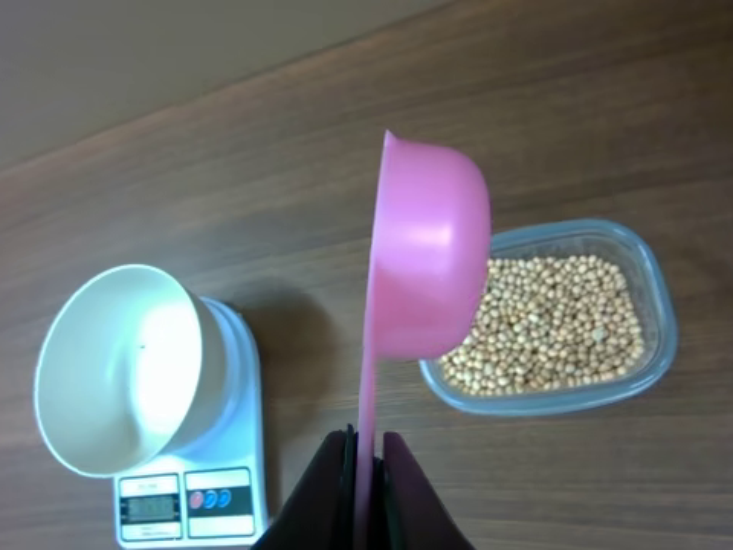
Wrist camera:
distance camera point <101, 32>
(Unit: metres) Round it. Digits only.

0.49

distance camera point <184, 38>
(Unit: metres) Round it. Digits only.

0.51

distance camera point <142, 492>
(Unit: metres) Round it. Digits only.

0.44

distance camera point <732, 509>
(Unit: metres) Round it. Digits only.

0.32

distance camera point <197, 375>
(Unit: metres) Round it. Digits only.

0.36

